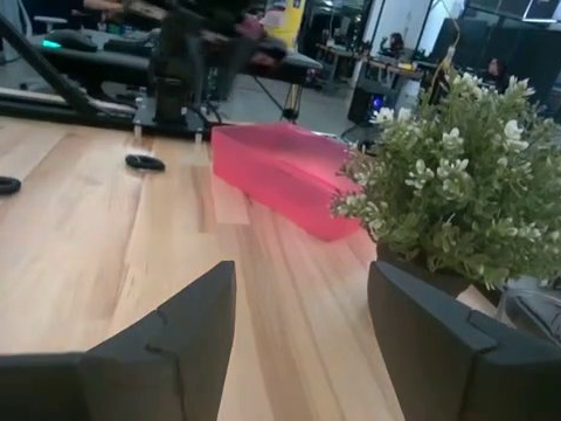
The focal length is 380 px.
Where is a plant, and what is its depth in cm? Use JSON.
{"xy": [475, 198], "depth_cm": 23.2}
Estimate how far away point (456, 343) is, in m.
0.07
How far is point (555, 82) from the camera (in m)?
3.97
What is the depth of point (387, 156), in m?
0.28
